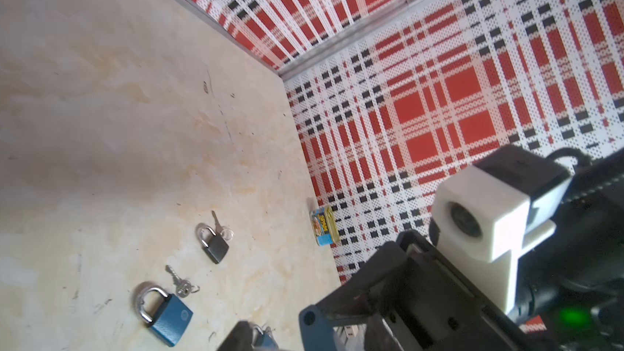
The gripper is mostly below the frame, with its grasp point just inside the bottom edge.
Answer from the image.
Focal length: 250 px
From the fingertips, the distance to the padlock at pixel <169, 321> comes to 23 centimetres.
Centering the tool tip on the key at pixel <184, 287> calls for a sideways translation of 15 centimetres left.
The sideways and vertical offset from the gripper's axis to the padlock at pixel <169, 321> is 14 centimetres left and 14 centimetres down.
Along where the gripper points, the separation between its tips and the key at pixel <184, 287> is 16 centimetres.
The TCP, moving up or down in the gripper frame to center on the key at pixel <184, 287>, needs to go 14 centimetres down.
